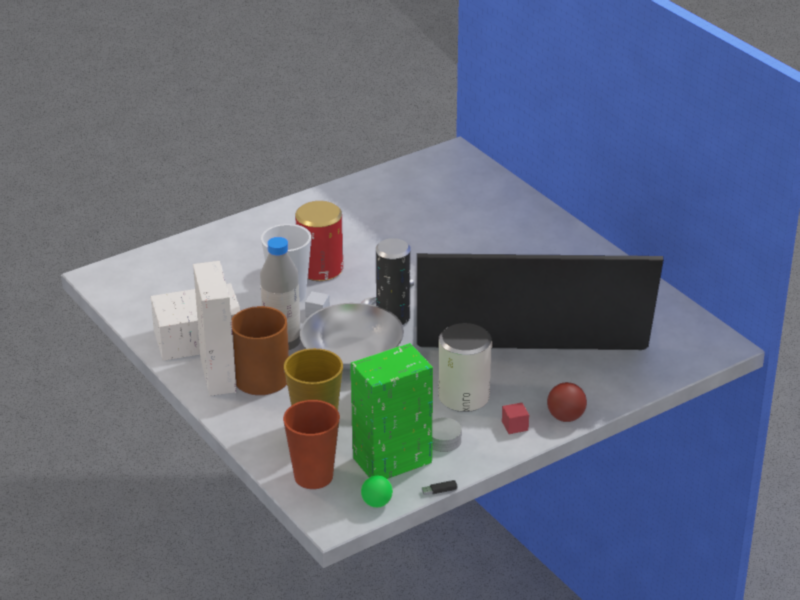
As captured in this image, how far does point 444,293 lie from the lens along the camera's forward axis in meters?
2.653

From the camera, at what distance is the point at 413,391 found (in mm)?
2452

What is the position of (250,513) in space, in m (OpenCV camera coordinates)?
(-0.299, 0.427, 3.667)

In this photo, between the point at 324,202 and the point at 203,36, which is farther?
the point at 203,36

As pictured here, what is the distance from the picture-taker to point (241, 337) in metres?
2.618

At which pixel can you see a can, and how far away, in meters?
(323, 238), 2.861 meters

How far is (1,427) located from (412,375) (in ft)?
5.583

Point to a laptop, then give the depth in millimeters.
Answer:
[540, 299], 2660 millimeters

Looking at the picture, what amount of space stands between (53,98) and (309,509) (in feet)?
9.433

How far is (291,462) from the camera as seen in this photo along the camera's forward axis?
98.18 inches

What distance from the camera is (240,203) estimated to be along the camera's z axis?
15.188 ft

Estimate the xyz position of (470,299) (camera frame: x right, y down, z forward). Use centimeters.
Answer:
(10.2, -0.1, 266.4)

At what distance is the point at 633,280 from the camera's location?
103.09 inches

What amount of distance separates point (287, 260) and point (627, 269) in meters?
0.496

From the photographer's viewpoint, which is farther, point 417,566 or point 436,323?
point 417,566

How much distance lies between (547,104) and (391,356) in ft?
2.399

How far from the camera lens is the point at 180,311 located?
273.3 centimetres

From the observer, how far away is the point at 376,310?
109.69 inches
